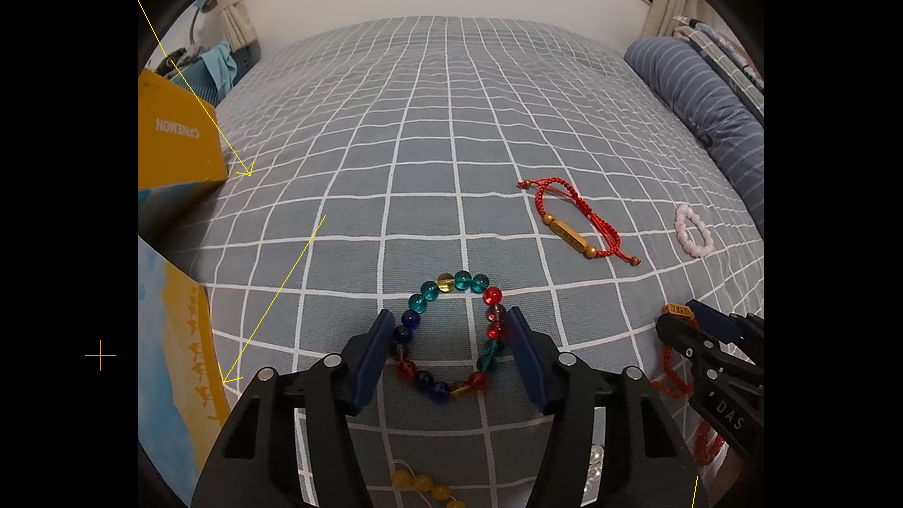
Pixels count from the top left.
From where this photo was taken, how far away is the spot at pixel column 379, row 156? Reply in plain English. The range from the camera to the spot at pixel column 379, row 156 is 187 mm.
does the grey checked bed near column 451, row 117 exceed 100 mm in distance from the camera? Yes.
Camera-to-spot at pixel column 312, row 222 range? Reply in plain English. The distance from the camera to the spot at pixel column 312, row 222 is 149 mm.
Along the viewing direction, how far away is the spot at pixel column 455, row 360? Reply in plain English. Seen from the camera, the spot at pixel column 455, row 360 lies at a depth of 110 mm.
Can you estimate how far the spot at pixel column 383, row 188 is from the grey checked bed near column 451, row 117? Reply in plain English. Between the grey checked bed near column 451, row 117 and the spot at pixel column 383, row 188, the distance is 125 mm.
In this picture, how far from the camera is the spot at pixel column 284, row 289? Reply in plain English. The spot at pixel column 284, row 289 appears at a camera distance of 123 mm.
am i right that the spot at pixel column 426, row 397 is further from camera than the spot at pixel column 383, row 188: No.
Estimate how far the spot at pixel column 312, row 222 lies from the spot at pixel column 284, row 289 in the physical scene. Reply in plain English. The direct distance between the spot at pixel column 284, row 289 and the spot at pixel column 312, row 222 works out to 52 mm.
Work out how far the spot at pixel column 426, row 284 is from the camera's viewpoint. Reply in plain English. The depth of the spot at pixel column 426, row 284 is 128 mm.
